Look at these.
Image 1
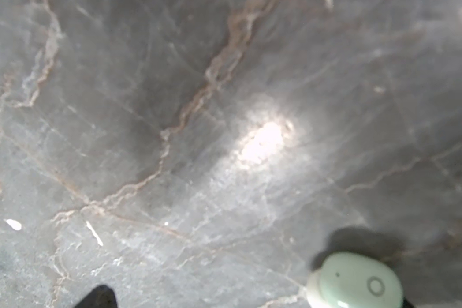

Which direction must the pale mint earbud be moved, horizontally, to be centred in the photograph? left
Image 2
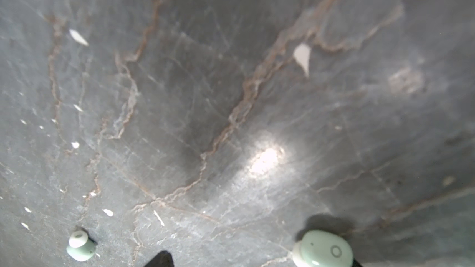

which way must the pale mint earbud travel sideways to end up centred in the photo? left
